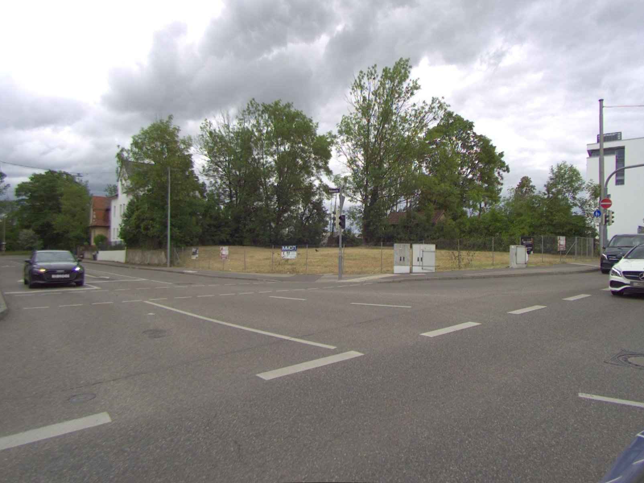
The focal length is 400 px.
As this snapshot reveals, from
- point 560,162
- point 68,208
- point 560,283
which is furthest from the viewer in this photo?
point 68,208

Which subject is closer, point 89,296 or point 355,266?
point 89,296

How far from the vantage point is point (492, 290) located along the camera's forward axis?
11.7 m

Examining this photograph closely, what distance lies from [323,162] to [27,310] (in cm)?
4065

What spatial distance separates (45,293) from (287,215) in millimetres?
31105

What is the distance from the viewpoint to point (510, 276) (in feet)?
54.7

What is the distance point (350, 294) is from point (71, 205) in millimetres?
73979

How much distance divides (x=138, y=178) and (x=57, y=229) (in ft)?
151

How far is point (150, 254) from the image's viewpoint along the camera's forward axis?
3828cm

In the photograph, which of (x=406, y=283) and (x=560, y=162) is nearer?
(x=406, y=283)

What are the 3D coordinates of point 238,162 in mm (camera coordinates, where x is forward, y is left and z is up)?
(37718, 7804, 7173)

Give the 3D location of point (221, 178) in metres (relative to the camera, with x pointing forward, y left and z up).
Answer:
(46.39, 11.64, 6.98)

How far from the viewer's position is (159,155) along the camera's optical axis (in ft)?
109

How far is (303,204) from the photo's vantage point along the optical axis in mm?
47712

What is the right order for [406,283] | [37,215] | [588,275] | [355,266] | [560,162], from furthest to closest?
1. [37,215]
2. [560,162]
3. [355,266]
4. [588,275]
5. [406,283]

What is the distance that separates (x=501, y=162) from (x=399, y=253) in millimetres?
41096

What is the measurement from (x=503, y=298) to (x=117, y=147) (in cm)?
3903

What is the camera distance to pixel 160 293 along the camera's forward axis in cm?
1235

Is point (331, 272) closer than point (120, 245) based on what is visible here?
Yes

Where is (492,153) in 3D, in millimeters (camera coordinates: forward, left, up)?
(48182, -20792, 10252)

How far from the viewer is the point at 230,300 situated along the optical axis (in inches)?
408

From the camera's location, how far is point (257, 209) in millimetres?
43558

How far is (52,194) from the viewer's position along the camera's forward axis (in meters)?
79.2
